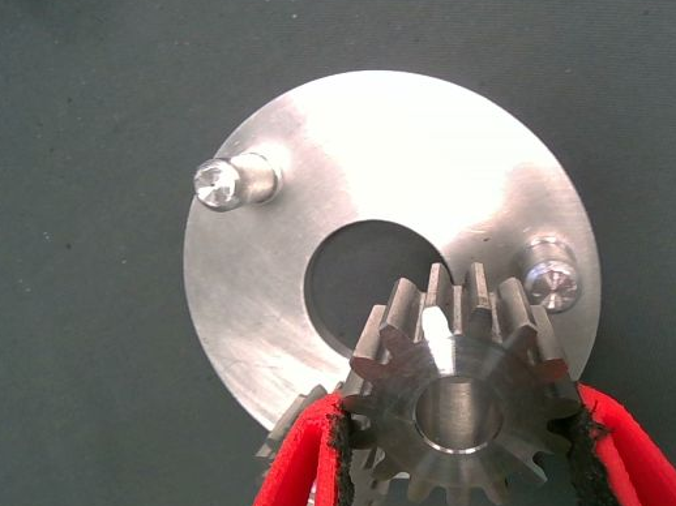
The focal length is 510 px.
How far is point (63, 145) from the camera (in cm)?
17.2
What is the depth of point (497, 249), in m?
0.150
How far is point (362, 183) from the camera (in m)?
0.153
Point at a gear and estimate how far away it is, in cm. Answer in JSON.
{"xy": [462, 368], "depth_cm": 8.3}
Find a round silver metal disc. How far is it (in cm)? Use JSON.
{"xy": [413, 150], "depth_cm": 14.7}
